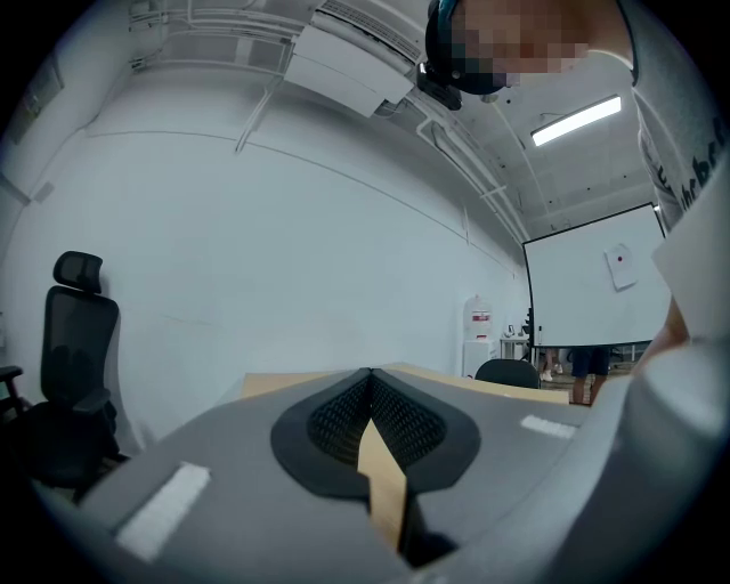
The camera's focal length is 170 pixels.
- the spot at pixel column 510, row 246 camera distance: 3.09 metres.
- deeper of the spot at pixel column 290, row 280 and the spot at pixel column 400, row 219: The spot at pixel column 400, row 219.
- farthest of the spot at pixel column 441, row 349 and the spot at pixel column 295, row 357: The spot at pixel column 441, row 349.
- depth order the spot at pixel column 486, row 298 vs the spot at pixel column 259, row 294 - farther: The spot at pixel column 486, row 298.
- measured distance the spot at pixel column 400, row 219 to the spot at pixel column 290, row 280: 0.97 metres.
